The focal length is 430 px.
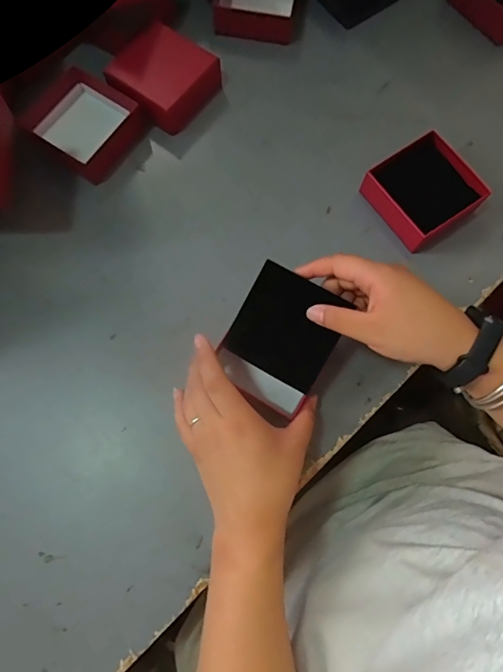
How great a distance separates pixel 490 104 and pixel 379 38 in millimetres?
148

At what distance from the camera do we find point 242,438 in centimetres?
32.1

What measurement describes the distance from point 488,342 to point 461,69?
15.10 inches

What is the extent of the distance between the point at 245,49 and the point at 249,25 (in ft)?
0.08

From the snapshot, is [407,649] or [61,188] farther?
[61,188]

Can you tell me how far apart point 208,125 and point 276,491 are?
0.39m

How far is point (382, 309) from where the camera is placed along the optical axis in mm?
316

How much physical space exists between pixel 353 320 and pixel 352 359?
0.09 meters

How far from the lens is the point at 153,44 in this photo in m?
0.46

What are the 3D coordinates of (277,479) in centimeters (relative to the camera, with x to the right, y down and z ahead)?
(1.9, 10.6, 32.1)

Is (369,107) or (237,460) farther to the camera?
(369,107)

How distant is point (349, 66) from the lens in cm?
50.0

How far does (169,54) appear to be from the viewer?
45.7 centimetres

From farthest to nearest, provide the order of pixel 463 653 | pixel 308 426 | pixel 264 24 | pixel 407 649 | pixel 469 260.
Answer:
1. pixel 264 24
2. pixel 469 260
3. pixel 308 426
4. pixel 407 649
5. pixel 463 653

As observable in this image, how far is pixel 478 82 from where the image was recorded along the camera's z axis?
49.9 cm

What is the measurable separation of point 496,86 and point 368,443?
435 mm

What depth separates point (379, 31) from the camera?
0.50 metres

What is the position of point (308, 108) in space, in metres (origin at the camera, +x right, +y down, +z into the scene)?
(0.064, -0.256, 0.491)

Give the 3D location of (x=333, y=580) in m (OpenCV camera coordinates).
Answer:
(0.066, 0.196, 0.350)

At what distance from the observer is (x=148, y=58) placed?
0.46m

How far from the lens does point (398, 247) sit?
1.436 ft

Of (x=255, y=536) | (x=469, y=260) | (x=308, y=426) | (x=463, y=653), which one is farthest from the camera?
(x=469, y=260)

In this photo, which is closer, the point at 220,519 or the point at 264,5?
the point at 220,519
